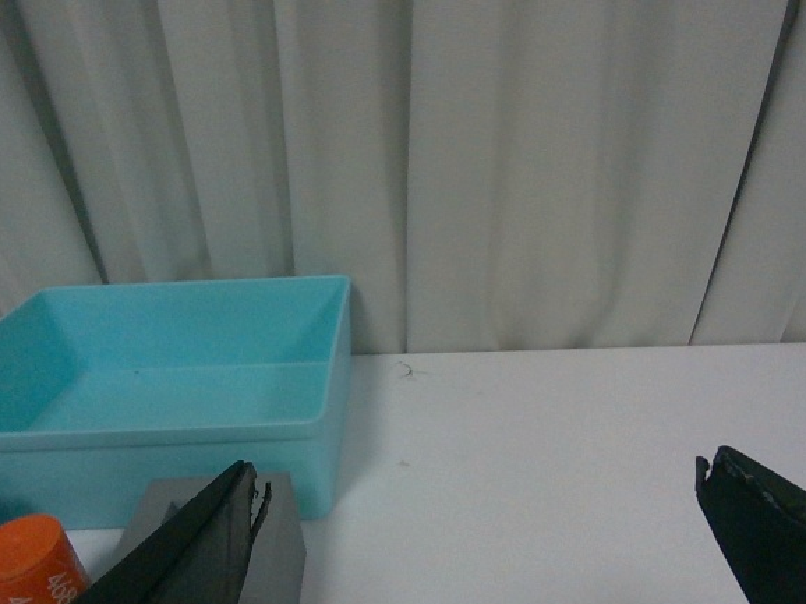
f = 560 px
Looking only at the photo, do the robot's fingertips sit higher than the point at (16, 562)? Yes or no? Yes.
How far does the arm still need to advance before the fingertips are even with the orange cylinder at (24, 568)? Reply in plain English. Along where the gripper points, the separation between its tips and the orange cylinder at (24, 568) is 4.8 in.
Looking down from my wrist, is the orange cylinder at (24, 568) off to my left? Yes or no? Yes.
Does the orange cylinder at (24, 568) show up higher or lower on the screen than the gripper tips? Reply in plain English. In the photo, the orange cylinder at (24, 568) appears lower than the gripper tips.
